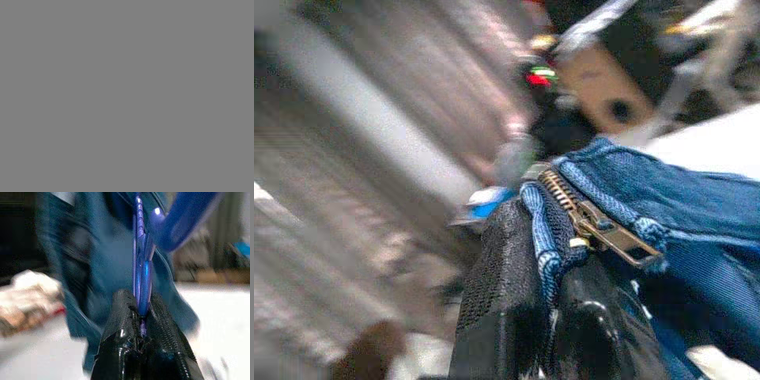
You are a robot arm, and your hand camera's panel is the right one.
Q1. Looking at this photo, what's the depth of the brass zipper at (594, 225)? I need it in metres. Round it. Digits only.
A1. 0.07

Q2. Taking depth into account, what's the distance between the spot at pixel (653, 215) and the spot at pixel (702, 209)? I need it in metres. Round it. Digits only.
A2. 0.02

Q3. Depth to the spot at pixel (650, 261), please. I need it in metres. Round it. Digits only.
A3. 0.07

